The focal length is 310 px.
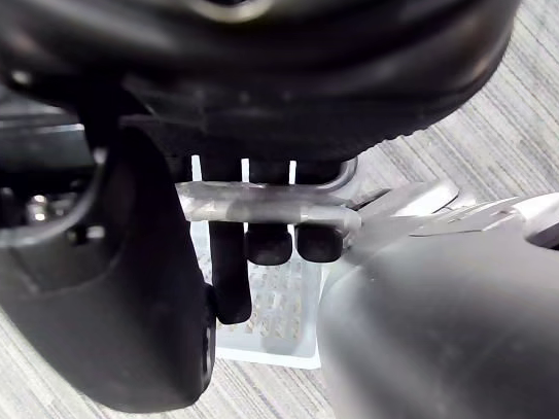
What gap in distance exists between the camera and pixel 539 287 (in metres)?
0.080

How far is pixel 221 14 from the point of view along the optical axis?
0.043m

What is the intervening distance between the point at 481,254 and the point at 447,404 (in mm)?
49

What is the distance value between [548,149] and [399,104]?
687 millimetres

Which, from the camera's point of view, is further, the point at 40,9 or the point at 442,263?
the point at 442,263

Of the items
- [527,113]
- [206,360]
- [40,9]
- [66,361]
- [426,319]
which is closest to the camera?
[40,9]

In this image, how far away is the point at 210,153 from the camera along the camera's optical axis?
72 millimetres

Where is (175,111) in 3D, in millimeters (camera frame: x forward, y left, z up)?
(54, 18, 17)

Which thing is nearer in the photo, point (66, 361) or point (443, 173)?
point (66, 361)

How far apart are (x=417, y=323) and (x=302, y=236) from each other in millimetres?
63

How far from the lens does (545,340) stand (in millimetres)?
68

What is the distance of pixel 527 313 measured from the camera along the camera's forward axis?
7.6cm

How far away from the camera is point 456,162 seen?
592 mm

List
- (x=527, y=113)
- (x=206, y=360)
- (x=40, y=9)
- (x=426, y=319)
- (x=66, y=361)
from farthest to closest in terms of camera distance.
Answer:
(x=527, y=113) → (x=426, y=319) → (x=206, y=360) → (x=66, y=361) → (x=40, y=9)

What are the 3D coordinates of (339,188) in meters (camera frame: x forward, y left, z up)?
(0.098, -0.019, 0.006)

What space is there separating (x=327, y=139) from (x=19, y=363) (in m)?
0.827

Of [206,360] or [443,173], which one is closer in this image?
[206,360]

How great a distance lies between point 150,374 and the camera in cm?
6.9

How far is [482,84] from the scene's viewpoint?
64 millimetres

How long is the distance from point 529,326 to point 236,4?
0.297 ft

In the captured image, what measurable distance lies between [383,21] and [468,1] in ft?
0.045

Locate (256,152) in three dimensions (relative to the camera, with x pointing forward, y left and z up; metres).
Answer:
(0.071, 0.005, 0.013)

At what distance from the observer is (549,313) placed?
0.073m
